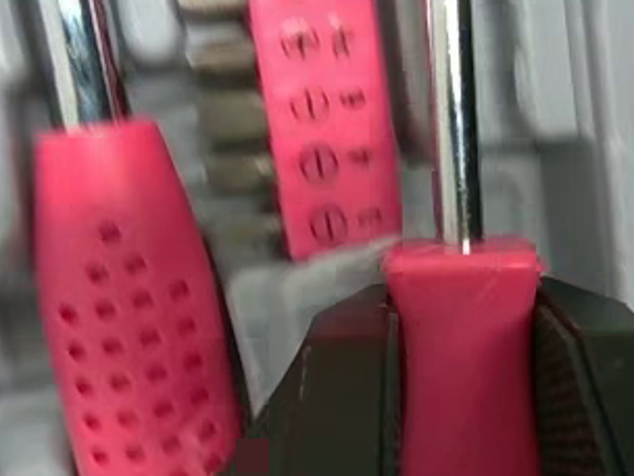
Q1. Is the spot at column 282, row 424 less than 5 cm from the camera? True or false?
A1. False.

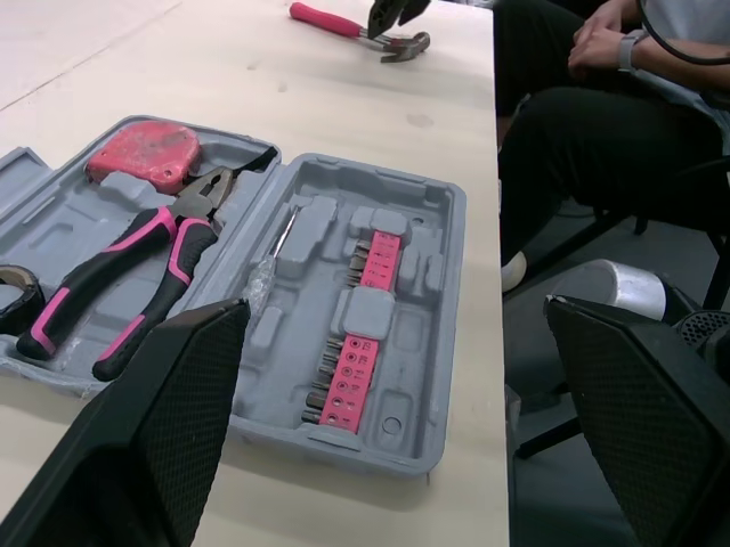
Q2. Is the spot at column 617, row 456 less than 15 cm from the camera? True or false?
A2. True.

